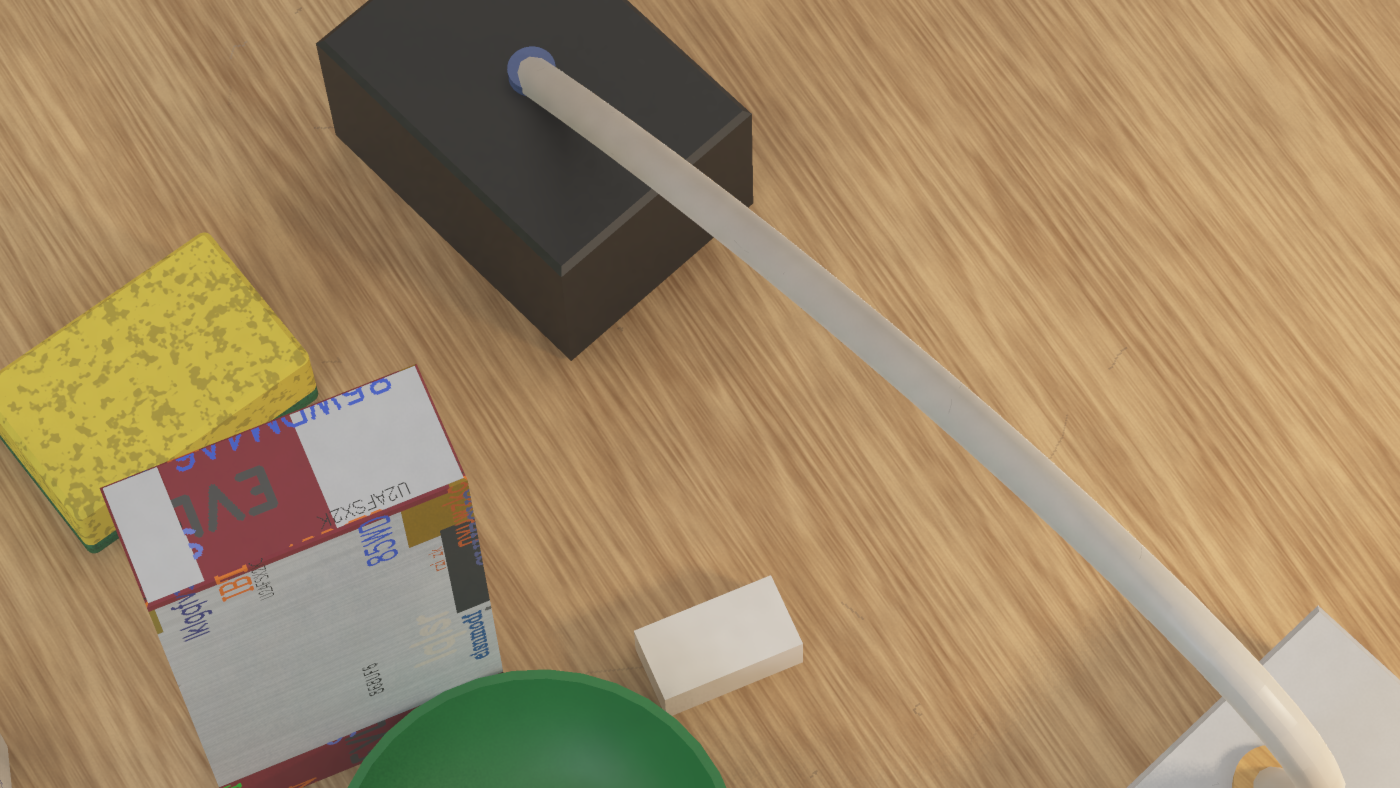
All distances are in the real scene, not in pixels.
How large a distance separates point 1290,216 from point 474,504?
28.1cm

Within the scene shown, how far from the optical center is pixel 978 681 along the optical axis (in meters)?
1.256

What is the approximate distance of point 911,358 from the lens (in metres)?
1.083

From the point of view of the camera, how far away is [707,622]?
1248 mm

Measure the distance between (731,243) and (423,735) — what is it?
18.9cm

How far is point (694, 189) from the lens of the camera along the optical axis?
1.167 m

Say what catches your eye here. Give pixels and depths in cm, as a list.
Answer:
- block (718, 646): 124.5 cm
- box (312, 580): 110.8 cm

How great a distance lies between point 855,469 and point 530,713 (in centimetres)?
13.5

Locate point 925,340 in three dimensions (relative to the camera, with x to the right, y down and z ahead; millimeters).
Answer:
(72, -17, 1303)

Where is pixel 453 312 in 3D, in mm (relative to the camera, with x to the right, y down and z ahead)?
(-80, -26, 1311)

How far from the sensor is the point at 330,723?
1.208m

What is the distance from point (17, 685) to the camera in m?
1.262

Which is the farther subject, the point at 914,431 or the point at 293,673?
the point at 914,431

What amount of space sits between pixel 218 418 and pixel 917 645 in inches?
9.00

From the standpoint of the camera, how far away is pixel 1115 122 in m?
1.334

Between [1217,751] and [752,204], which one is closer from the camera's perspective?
[1217,751]

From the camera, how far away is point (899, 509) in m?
1.280

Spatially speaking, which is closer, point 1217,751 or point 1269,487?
point 1217,751
